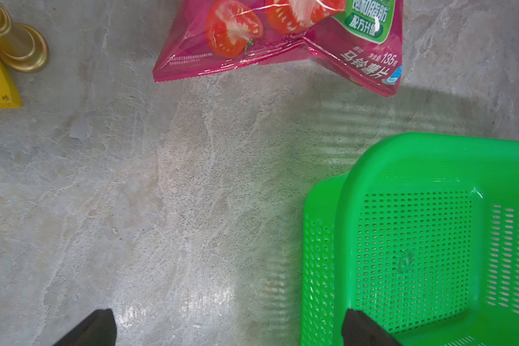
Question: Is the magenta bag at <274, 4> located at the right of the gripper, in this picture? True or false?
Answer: True

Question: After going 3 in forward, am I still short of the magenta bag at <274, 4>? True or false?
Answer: True

